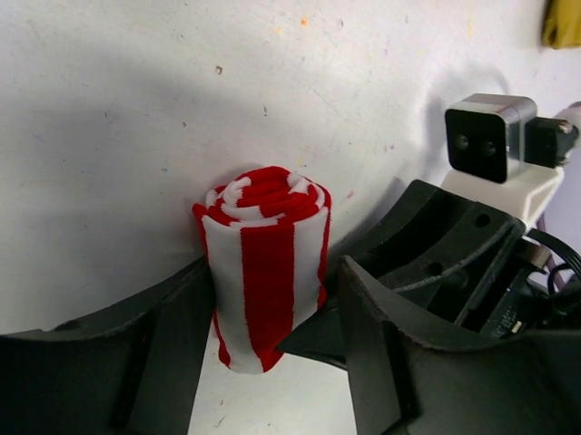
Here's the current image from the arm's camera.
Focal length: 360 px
What's the spatial distance between point [44, 14] and point [539, 14] (metres)?
0.349 meters
Which is closest to the camera between point [551, 312] and point [539, 14]?
point [551, 312]
Please tell me whether point [425, 216] or point [44, 14] is farther from the camera.
point [425, 216]
Guess how far point [107, 225] is from the lens. I need it in metres.
0.118 meters
Who's closer to the camera, point [267, 391] or point [273, 215]?
point [273, 215]
